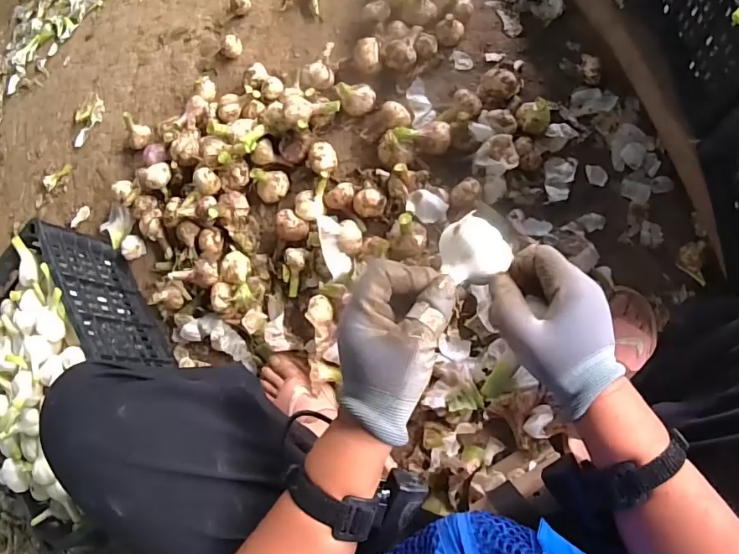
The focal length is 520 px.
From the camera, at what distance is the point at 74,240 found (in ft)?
2.43

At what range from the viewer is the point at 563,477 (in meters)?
0.36

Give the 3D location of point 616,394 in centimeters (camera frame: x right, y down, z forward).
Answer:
(17.7, 8.6, 33.6)

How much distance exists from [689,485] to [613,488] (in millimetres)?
57

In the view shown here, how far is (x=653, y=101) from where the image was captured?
668 millimetres

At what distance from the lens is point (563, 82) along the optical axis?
78.3 centimetres

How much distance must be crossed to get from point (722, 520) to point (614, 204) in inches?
21.86

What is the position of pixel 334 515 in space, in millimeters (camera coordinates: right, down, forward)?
(-30, 166, 335)

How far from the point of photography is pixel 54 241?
687 mm

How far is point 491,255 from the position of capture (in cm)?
36.7

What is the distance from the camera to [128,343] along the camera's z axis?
727 mm

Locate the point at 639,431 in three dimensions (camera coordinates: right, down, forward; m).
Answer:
(0.189, 0.111, 0.318)

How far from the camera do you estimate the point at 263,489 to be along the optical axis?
397 mm

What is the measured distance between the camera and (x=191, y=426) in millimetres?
394

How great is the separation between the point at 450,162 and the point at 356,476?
1.829ft
